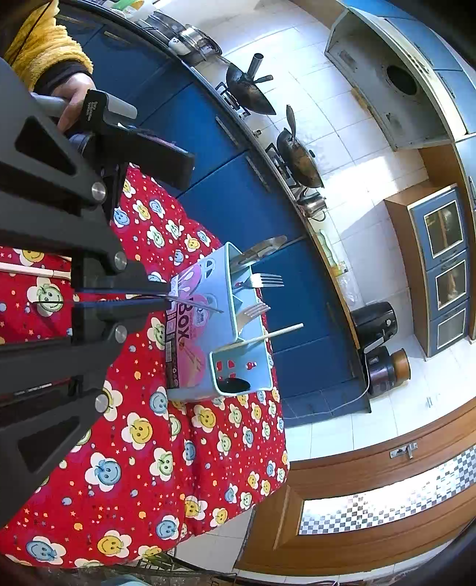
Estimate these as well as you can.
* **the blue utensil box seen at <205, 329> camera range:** 24.6 centimeters
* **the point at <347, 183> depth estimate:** 101.8 centimeters
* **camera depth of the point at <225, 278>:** 25.9 centimeters
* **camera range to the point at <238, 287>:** 32.5 centimeters
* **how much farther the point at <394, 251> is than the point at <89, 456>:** 96.6 centimeters
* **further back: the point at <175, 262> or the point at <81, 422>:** the point at <175, 262>
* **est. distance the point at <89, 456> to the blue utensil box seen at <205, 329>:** 18.1 centimeters
